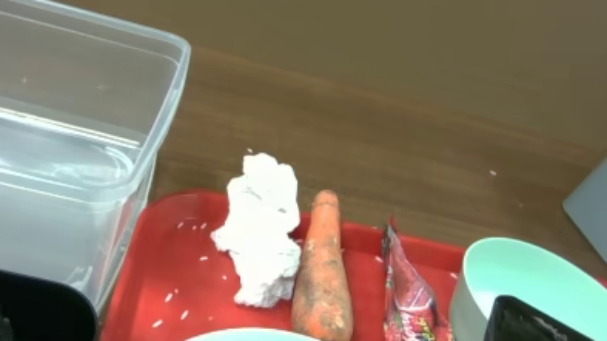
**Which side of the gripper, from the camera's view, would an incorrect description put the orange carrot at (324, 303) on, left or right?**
Left

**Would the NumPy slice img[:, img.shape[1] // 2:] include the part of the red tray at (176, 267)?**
No

